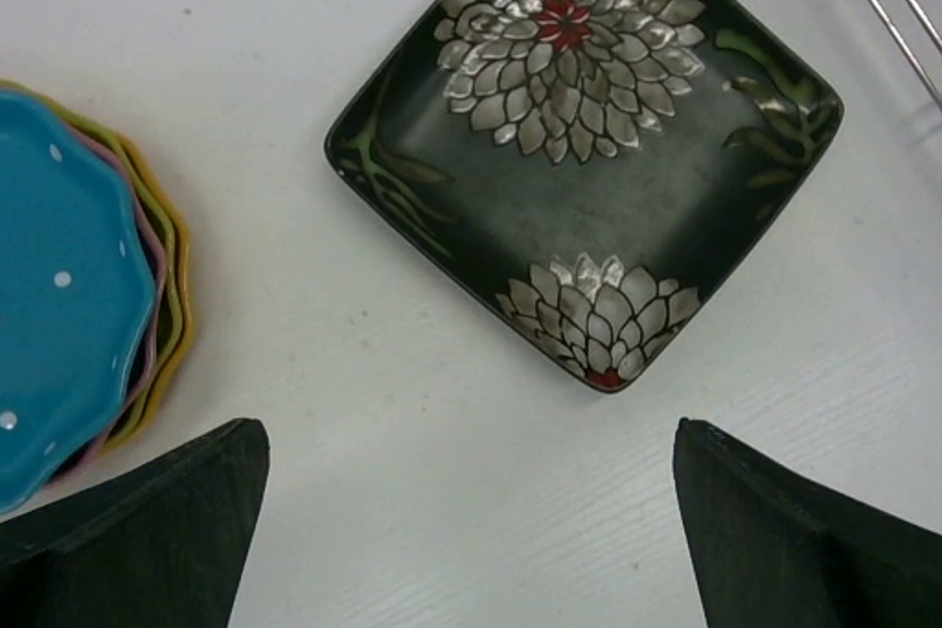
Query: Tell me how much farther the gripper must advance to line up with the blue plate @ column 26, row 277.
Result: approximately 0.138 metres
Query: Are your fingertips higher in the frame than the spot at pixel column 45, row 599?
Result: yes
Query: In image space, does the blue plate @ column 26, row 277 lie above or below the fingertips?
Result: above
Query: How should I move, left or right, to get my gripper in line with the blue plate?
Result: left
